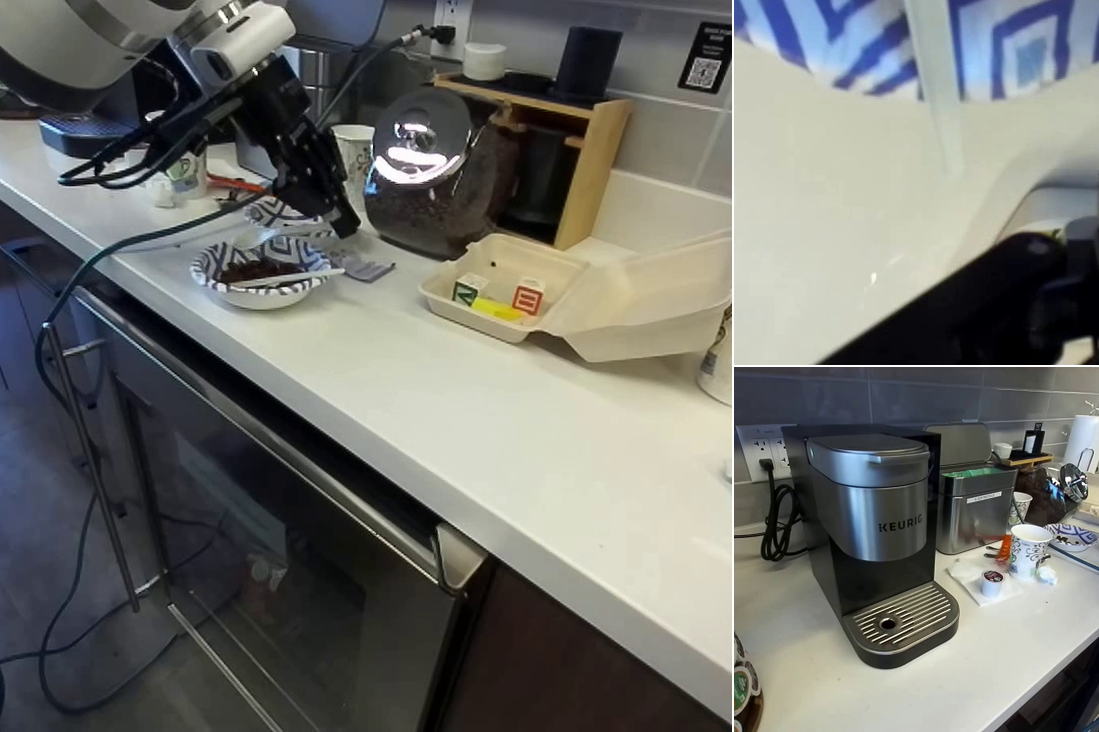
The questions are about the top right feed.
<question>The surface at (1048,302) is how far from the camera? Use centimeters. Use a full sentence.</question>
<answer>The range from the camera to the surface at (1048,302) is 11.7 cm.</answer>
<question>The surface at (905,84) or the surface at (845,156), farther from camera? Use a full sentence.</question>
<answer>Comparing the surface at (905,84) with the surface at (845,156), the object at greater depth is the surface at (845,156).</answer>
<question>The surface at (761,198) vs the surface at (1014,272), which is nearer the lens? Use a full sentence.</question>
<answer>Of the surface at (761,198) and the surface at (1014,272), the shallower in depth is the surface at (1014,272).</answer>
